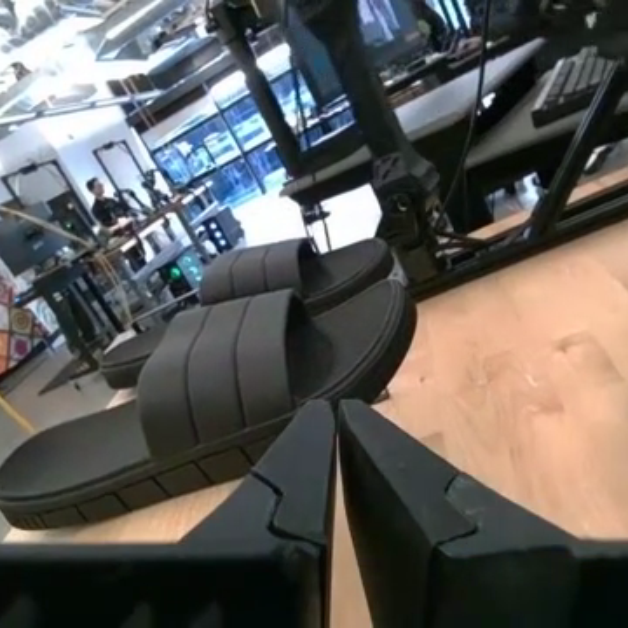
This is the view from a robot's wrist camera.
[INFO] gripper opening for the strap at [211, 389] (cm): 7.6
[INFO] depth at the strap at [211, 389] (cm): 26.9
